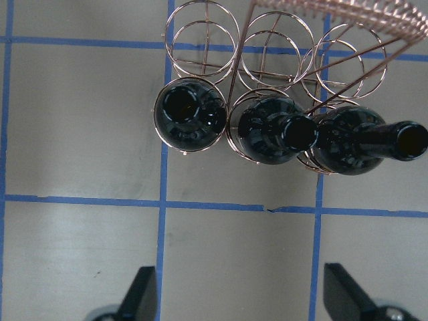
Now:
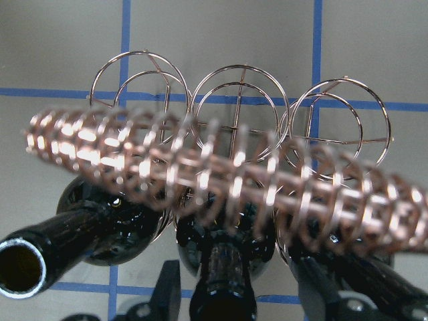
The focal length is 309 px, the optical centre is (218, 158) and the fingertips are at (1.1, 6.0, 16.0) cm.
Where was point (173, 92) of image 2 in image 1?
[211, 43]
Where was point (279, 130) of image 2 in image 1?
[301, 69]
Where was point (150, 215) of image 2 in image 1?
[222, 115]
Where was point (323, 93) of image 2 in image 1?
[335, 40]
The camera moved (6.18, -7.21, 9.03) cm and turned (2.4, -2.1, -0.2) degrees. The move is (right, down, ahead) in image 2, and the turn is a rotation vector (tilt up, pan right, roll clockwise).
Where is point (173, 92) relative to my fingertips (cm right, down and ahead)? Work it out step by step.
In image 1: (211, 43)
Lens distortion: small
Corrected for the turn = (211, 43) rotated by (-2.4, 2.1, 0.2) degrees = (223, 58)
Parallax in x = 223 − 173 = 50 px
Pixels from centre = 223 − 218 = 5 px
Depth = (focal length × move right − pixels from centre × move ahead) / parallax = (309 × 6.18 − 5 × 9.03) / 50 = (1909.62 − 45.15) / 50 = 1864.47 / 50 = 37.3 cm
Right of the camera = (x − centre x) × depth / focal length = (173 − 218) × 37.3 / 309 = -5.4 cm
Down from the camera = (y − centre y) × depth / focal length = (92 − 158) × 37.3 / 309 = -8.0 cm
From the fingertips = (right, down, depth) − fingertips = (-5.4, -8.0, 37.3) − (1.1, 6.0, 16.0) = (-6.5, -14.0, 21.3) cm
Is that point where the fingertips would close? no
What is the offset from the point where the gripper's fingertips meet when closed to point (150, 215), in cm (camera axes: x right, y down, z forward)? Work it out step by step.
In image 1: (222, 115)
Lens distortion: small
Corrected for the turn = (222, 115) rotated by (-2.4, 2.1, 0.2) degrees = (233, 128)
Parallax in y = 128 − 215 = -87 px
Pixels from centre = 128 − 158 = -30 px
Depth = (focal length × move down − pixels from centre × move ahead) / parallax = (309 × (-7.21) − (-30) × 9.03) / (-87) = (-2227.89 − (-270.9)) / (-87) = -1956.99 / (-87) = 22.5 cm
Right of the camera = (x − centre x) × depth / focal length = (150 − 218) × 22.5 / 309 = -5.0 cm
Down from the camera = (y − centre y) × depth / focal length = (215 − 158) × 22.5 / 309 = 4.2 cm
From the fingertips = (right, down, depth) − fingertips = (-5.0, 4.2, 22.5) − (1.1, 6.0, 16.0) = (-6.1, -1.8, 6.5) cm
Is that point where the fingertips would close? no
